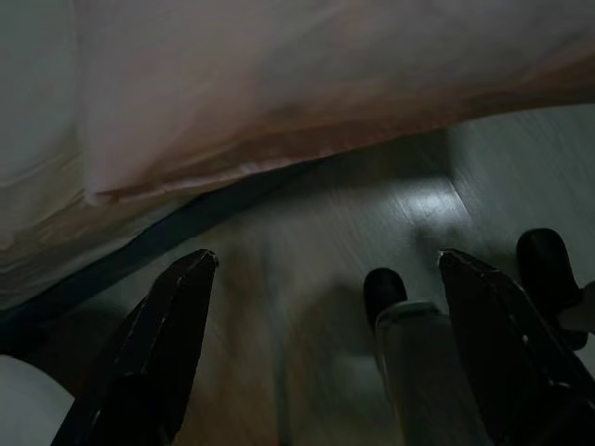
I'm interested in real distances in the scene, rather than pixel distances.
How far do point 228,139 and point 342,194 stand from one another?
47.0 cm

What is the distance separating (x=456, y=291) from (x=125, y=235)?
0.451 meters

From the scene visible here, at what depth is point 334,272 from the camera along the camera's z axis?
64.9cm

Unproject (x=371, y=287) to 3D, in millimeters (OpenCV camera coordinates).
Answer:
(119, 114, 640)

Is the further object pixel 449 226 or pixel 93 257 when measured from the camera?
pixel 449 226

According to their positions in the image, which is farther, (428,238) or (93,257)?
(428,238)

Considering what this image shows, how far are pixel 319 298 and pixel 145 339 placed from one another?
59.8 centimetres

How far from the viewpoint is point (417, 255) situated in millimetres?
633

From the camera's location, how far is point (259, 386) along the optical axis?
0.676 m

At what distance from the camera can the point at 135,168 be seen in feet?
0.618

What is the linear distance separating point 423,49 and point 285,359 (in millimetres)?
611

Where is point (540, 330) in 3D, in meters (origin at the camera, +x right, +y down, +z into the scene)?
(0.046, 0.021, 0.072)

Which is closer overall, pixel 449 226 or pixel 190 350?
pixel 190 350

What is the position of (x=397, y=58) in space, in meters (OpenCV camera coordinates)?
(0.038, -0.064, 0.148)

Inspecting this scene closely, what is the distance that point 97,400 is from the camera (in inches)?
2.41

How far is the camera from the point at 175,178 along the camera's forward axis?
225mm

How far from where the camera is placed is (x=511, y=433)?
7.3 centimetres

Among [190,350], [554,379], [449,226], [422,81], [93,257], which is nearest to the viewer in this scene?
[554,379]

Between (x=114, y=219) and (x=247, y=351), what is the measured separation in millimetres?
386

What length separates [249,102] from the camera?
0.541 ft

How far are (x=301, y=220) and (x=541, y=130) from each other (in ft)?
1.369

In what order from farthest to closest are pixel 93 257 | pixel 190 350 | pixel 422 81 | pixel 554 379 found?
1. pixel 93 257
2. pixel 422 81
3. pixel 190 350
4. pixel 554 379

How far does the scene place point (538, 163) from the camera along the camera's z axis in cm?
60.7
